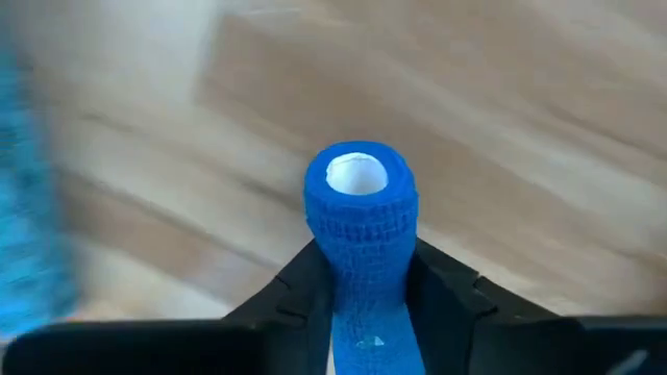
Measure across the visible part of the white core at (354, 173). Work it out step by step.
Physical span ~ 1.5 cm
Endpoints: (326, 173), (386, 173)
Span in pixels = 386 - 326 = 60 px
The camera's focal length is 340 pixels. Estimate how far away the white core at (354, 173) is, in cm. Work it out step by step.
Depth = focal length * physical span / span in pixels = 340 * 1.5 / 60 = 8.5 cm
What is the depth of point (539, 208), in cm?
11.2
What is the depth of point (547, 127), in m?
0.097
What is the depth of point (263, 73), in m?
0.104
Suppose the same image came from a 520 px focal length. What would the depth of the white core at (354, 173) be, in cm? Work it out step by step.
Depth = focal length * physical span / span in pixels = 520 * 1.5 / 60 = 13.0 cm
